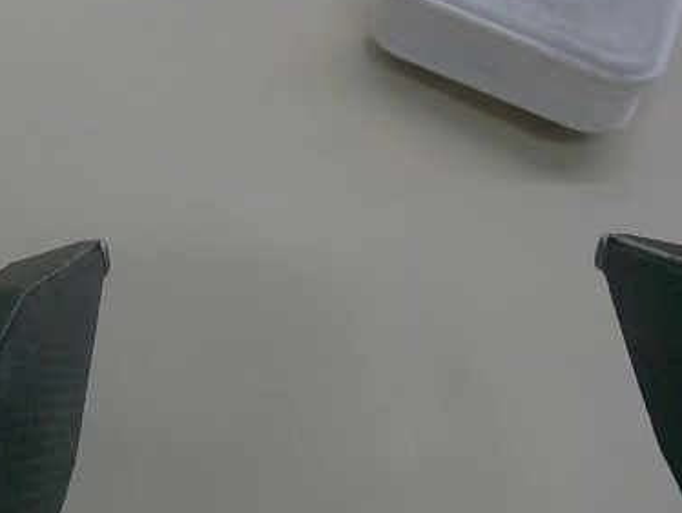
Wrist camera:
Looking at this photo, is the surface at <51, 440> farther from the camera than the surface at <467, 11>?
no
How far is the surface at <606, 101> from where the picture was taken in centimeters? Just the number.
19.3
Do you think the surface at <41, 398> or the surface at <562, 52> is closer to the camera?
surface at <41, 398>
